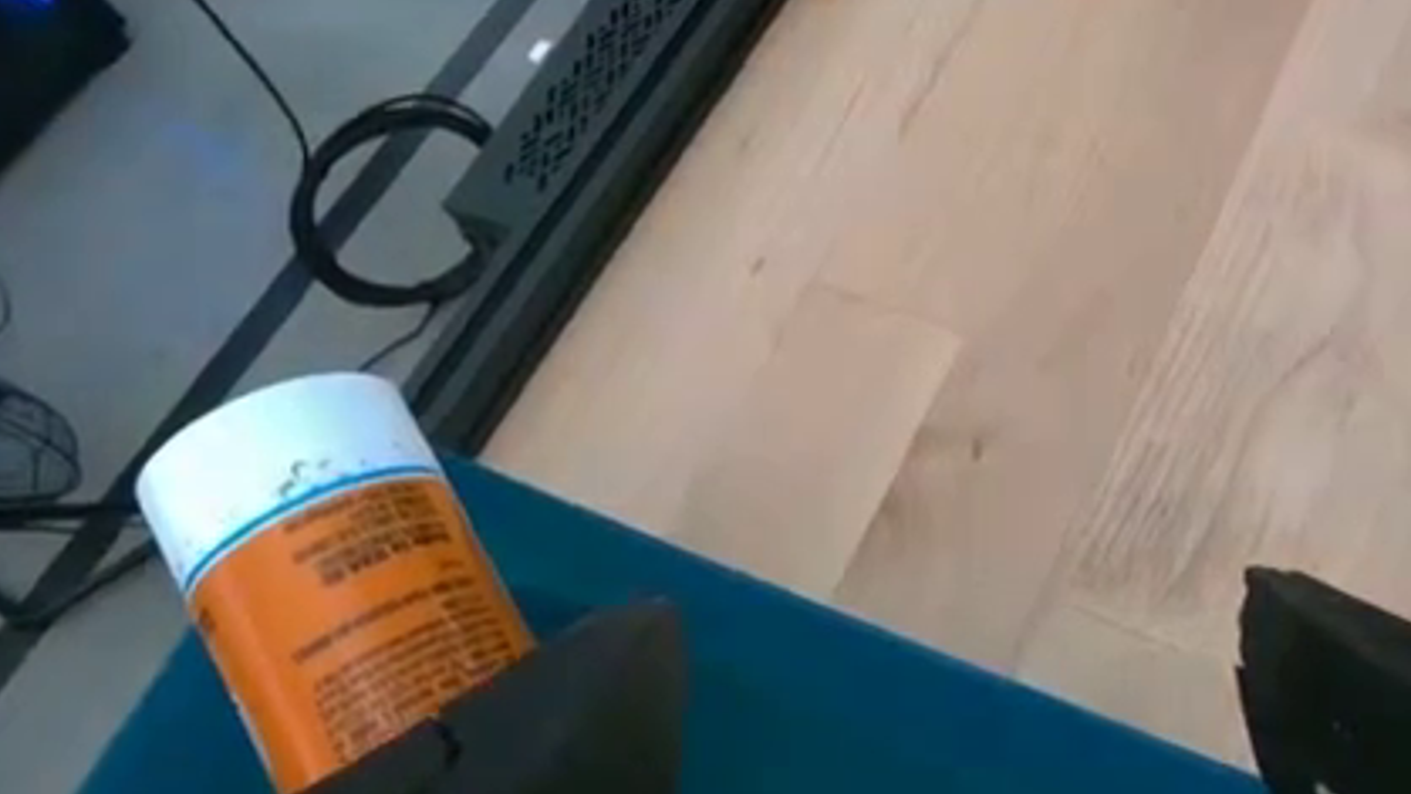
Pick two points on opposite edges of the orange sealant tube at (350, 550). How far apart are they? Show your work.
Actual span ≈ 4.6 cm
Opposite edges: (200, 631), (452, 496)
Span in the image = √((452 − 200)² + (631 − 496)²) = 286 px
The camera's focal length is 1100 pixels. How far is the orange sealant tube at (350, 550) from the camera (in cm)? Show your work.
Distance = focal length × actual span / span in the image = 1100 × 4.6 / 286 = 17.7 cm
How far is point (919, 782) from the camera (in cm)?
23.9
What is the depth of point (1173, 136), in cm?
30.4
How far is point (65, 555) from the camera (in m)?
1.47
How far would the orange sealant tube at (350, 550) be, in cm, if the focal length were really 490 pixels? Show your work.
Distance = focal length × actual span / span in the image = 490 × 4.6 / 286 = 7.9 cm
